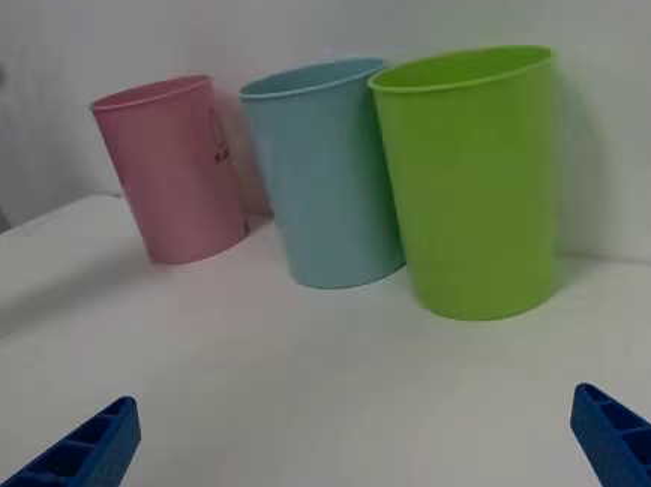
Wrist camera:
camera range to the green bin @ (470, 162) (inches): 18.1
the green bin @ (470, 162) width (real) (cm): 13.6
